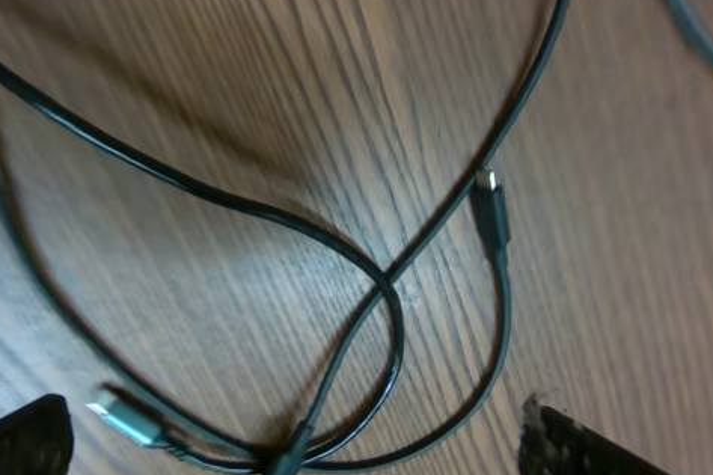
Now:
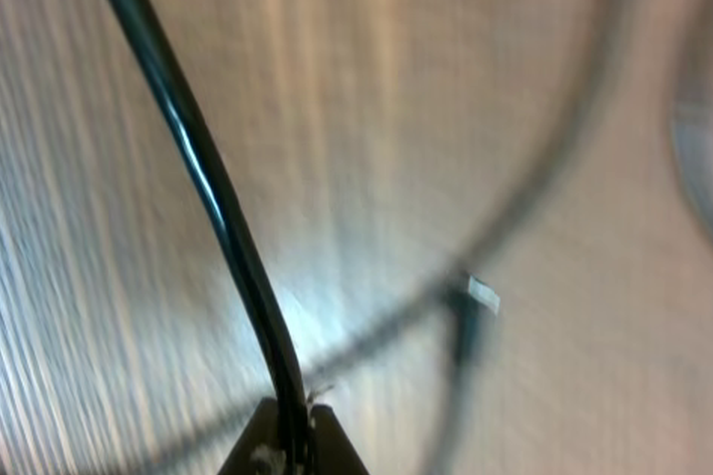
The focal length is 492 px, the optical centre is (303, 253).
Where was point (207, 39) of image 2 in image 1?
[230, 39]
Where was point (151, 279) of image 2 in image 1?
[235, 232]
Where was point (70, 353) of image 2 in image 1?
[191, 300]
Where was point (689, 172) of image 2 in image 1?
[682, 26]
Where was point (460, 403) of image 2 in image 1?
[509, 280]
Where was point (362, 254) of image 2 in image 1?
[393, 174]
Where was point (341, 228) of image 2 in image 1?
[370, 157]
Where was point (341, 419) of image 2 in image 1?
[409, 313]
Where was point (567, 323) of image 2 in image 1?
[592, 192]
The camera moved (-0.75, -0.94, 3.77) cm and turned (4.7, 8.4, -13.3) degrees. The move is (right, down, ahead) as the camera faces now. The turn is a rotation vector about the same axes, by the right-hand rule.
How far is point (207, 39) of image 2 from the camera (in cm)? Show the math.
Match in image 1: (230, 39)
Lens distortion: small
With the camera's turn undone = (230, 39) rotated by (-4.7, -8.4, 13.3) degrees = (205, 61)
Shift in y = 61 − 39 = 22 px
Pixels from centre = 61 − 253 = -192 px
Depth = (focal length × move down − pixels from centre × move ahead) ÷ shift = (492 × (-0.94) − (-192) × 3.77) ÷ 22 = (-462.48 − (-723.84)) ÷ 22 = 261.36 ÷ 22 = 11.9 cm
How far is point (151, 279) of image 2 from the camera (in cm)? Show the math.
Match in image 1: (235, 232)
Lens distortion: small
With the camera's turn undone = (235, 232) rotated by (-4.7, -8.4, 13.3) degrees = (162, 248)
Shift in y = 248 − 279 = -31 px
Pixels from centre = 248 − 253 = -5 px
Depth = (focal length × move down − pixels from centre × move ahead) ÷ shift = (492 × (-0.94) − (-5) × 3.77) ÷ (-31) = (-462.48 − (-18.85)) ÷ (-31) = -443.63 ÷ (-31) = 14.3 cm
